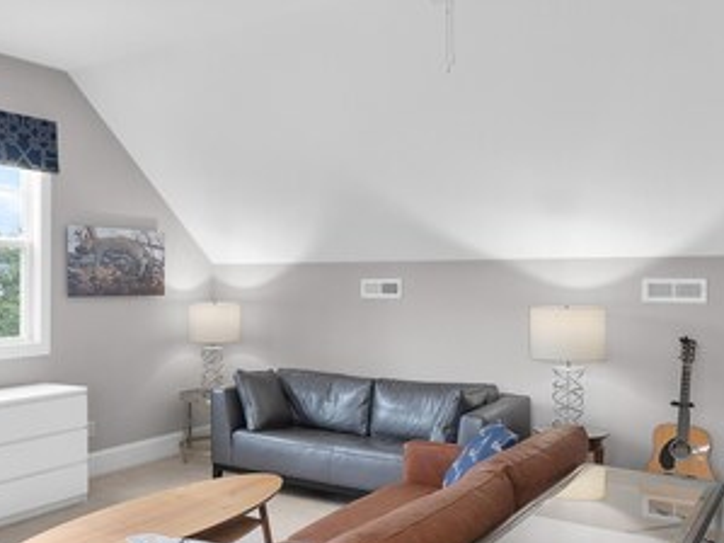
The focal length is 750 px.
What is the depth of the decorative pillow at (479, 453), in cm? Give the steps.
Opposite edges: (442, 483), (517, 434)
Actual size ≈ 37.2 cm
Size in pixels = sqrt((517 - 442)^2 + (483 - 434)^2) = 90 px
Distance = focal length * actual size / size in pixels = 750 * 37.2 / 90 = 310.0 cm
